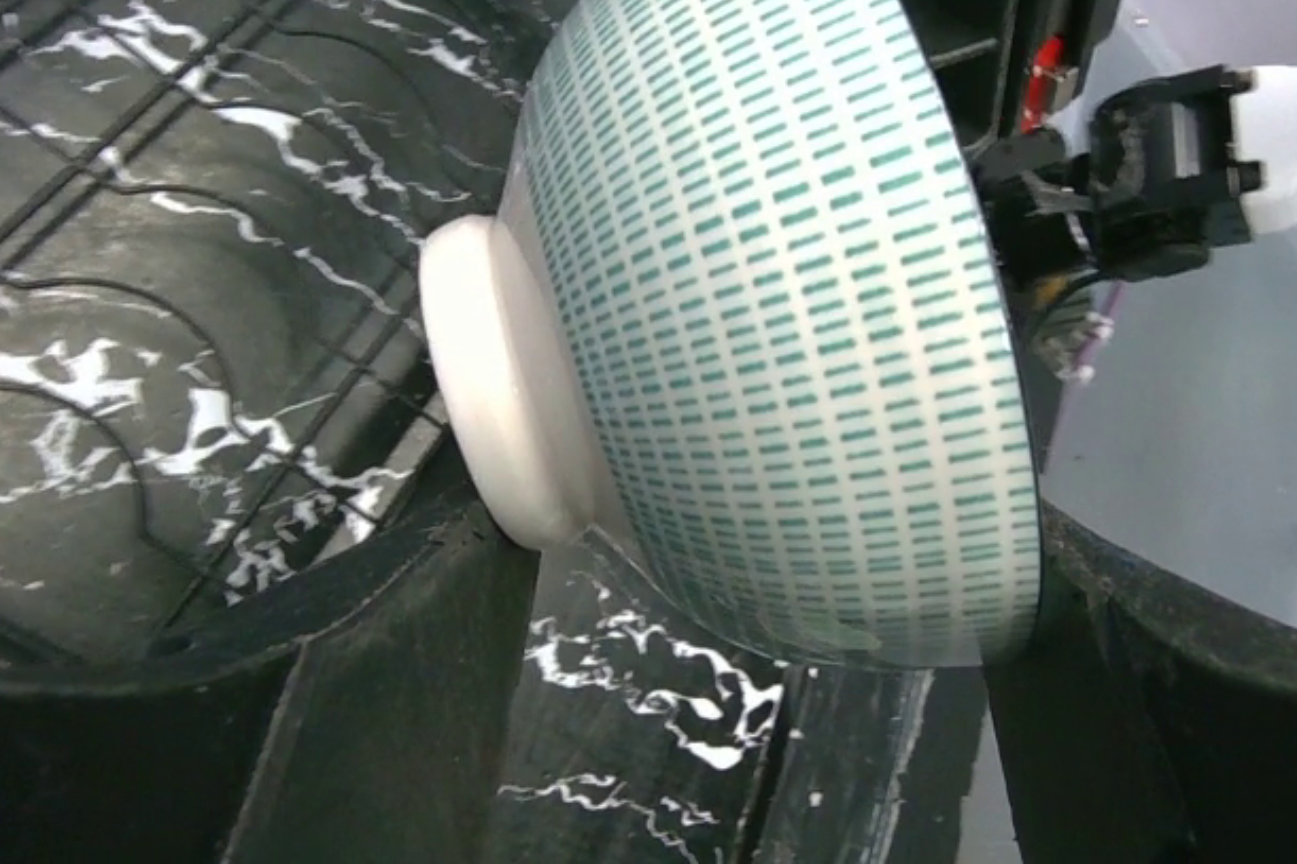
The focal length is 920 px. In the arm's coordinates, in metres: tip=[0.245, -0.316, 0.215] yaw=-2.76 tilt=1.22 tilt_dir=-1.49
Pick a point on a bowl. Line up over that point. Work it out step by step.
Bowl: at (718, 313)
Going straight down, the gripper lands at: (375, 527)
Gap right in the image ≈ -0.043 m, after correcting for the viewing angle (in raw pixels, the point is right of the landing spot)
Gap up in the image ≈ 0.008 m
Image right, in the arm's axes = (cos(yaw), sin(yaw)) = (cos(-2.76), sin(-2.76)) = (-0.928, -0.372)
Image up, in the arm's axes = (-sin(yaw), cos(yaw)) = (0.372, -0.928)
Move = gap right × image right + gap up × image up = -0.043 × (-0.928, -0.372) + 0.008 × (0.372, -0.928) = (0.043, 0.009) m
New position = tip + move = (0.245, -0.316) + (0.043, 0.009) = (0.288, -0.307) m
Distance to move = √(0.043² + 0.009²) = 0.044 m
Lined up already (within 0.02 m)? 0.044 ≥ 0.02, so no
